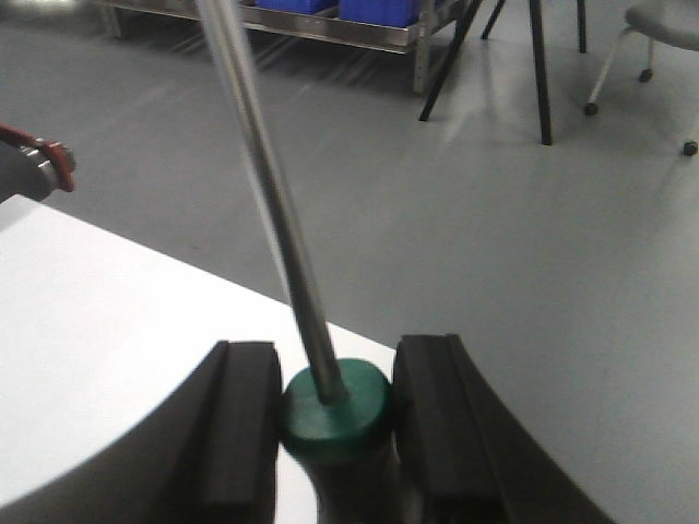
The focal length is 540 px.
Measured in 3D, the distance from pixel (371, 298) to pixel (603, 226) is 2.8 ft.
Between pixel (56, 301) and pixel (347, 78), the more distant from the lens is pixel (347, 78).
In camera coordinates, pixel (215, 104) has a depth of 8.6 ft.
